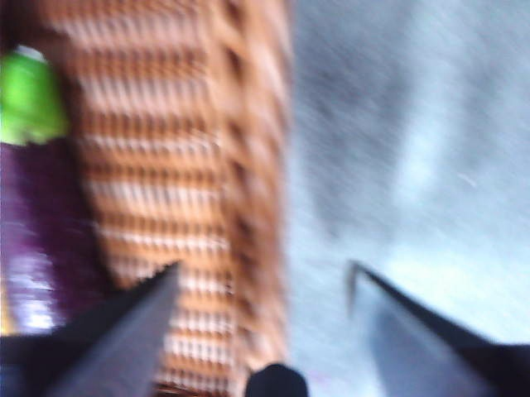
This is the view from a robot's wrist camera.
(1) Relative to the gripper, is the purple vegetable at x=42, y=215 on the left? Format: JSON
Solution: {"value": true}
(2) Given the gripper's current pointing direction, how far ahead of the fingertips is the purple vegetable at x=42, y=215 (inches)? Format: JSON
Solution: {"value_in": 0.5}
